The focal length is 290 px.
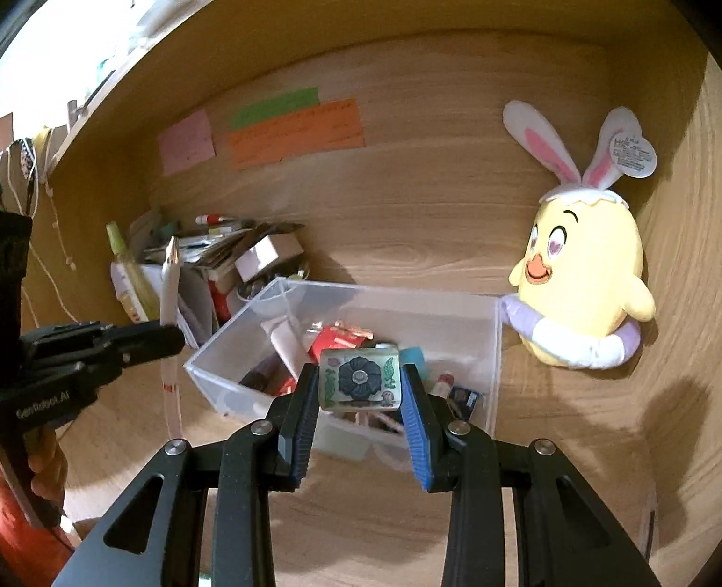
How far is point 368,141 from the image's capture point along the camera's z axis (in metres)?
0.32

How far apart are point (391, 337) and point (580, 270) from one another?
0.696ft

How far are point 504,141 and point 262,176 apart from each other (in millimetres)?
326

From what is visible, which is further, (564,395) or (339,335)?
(339,335)

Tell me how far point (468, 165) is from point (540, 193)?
0.10 meters

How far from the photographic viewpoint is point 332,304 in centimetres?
32.8

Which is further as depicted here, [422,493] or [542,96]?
[542,96]

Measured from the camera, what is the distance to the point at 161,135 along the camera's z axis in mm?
373

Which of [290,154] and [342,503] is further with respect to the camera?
[290,154]

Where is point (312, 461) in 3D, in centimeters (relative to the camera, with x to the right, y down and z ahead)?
(-4.1, 14.3, 21.5)

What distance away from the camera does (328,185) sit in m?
0.36

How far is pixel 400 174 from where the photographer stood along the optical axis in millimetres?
328

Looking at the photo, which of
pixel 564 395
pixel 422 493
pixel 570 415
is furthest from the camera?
pixel 564 395

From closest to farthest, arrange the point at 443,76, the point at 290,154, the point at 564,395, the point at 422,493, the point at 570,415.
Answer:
the point at 422,493
the point at 570,415
the point at 564,395
the point at 443,76
the point at 290,154

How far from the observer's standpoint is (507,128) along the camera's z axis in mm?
252

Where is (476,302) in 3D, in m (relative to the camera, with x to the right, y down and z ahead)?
(0.109, 0.008, 0.258)

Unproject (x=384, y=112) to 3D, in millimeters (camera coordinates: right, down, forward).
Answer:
(28, -213, 291)

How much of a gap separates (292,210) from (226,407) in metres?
0.28

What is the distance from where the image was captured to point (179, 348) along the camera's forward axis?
5.64 inches

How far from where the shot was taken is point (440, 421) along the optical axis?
3.19 inches

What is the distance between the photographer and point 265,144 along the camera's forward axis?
351mm

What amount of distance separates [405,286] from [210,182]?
355 millimetres

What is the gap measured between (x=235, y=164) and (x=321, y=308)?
10.29 inches
